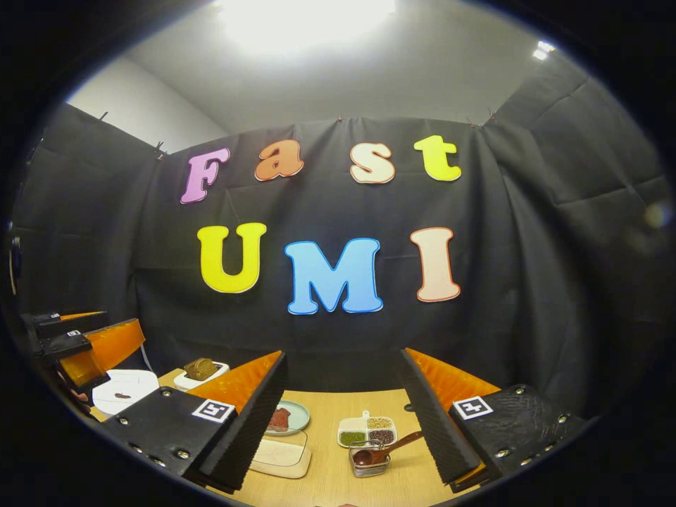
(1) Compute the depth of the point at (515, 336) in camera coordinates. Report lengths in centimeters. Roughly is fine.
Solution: 61
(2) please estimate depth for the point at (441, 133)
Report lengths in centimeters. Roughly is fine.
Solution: 93
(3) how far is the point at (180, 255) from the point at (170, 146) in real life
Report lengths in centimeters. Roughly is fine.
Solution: 117
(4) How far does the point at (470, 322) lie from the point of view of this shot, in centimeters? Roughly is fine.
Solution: 74
